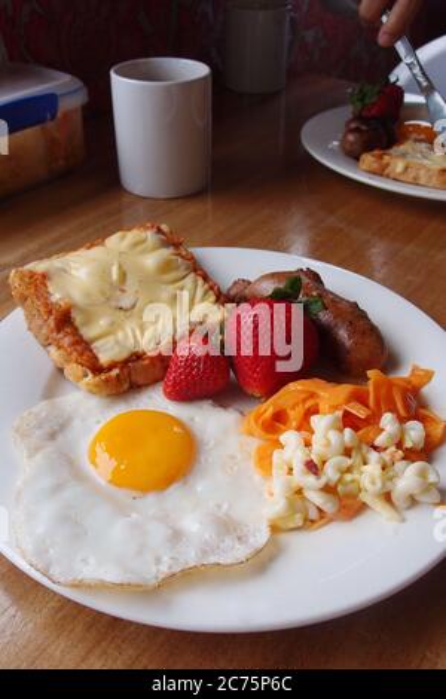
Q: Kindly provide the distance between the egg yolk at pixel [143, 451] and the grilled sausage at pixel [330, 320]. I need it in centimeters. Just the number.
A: 12.3
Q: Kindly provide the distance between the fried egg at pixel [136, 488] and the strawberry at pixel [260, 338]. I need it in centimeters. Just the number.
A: 9.9
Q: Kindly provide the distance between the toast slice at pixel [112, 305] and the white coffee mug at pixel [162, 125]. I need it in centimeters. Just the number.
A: 19.4
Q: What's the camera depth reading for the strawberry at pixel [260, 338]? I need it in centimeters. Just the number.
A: 51.1
